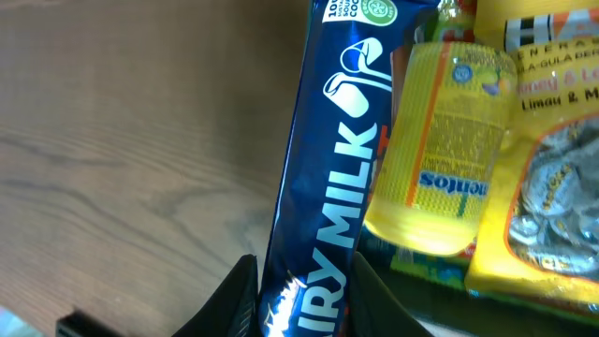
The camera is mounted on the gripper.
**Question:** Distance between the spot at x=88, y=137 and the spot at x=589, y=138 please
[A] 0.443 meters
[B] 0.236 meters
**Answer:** [A]

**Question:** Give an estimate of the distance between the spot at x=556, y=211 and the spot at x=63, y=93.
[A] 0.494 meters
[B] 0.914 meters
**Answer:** [A]

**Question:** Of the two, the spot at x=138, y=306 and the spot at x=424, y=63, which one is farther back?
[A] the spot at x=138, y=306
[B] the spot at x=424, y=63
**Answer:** [A]

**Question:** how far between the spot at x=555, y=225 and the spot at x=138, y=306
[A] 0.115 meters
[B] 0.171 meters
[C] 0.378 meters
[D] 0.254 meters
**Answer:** [C]

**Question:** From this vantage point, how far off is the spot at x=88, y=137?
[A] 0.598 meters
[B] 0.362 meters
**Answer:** [B]

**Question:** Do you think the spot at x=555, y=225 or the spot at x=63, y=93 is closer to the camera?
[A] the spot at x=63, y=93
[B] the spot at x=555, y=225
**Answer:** [B]

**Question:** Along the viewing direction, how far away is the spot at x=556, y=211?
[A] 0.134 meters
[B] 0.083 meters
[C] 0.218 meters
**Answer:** [A]

